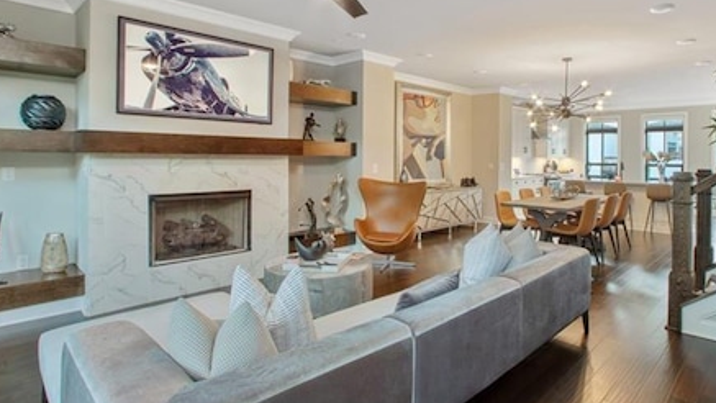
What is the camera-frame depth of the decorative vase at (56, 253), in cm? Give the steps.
Opposite edges: (54, 232), (54, 274)
Physical size across the view: about 35.5 cm
Apparent size = 274 - 232 = 42 px
Focal length: about 440 px
Distance from the camera = focal length * physical size / apparent size = 440 * 35.5 / 42 = 371.9 cm
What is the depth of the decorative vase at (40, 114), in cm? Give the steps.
Opposite edges: (19, 112), (66, 112)
Physical size across the view: about 38.6 cm
Apparent size = 66 - 19 = 47 px
Distance from the camera = focal length * physical size / apparent size = 440 * 38.6 / 47 = 361.4 cm
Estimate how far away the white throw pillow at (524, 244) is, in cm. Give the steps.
Opposite edges: (507, 265), (541, 250)
Physical size across the view: about 25.7 cm
Apparent size = sqrt((541 - 507)^2 + (265 - 250)^2) = 37 px
Distance from the camera = focal length * physical size / apparent size = 440 * 25.7 / 37 = 305.6 cm
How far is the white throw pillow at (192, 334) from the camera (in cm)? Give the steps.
Opposite edges: (180, 298), (205, 378)
Physical size across the view: about 28.0 cm
Apparent size = sqrt((205 - 180)^2 + (378 - 298)^2) = 84 px
Distance from the camera = focal length * physical size / apparent size = 440 * 28.0 / 84 = 146.7 cm
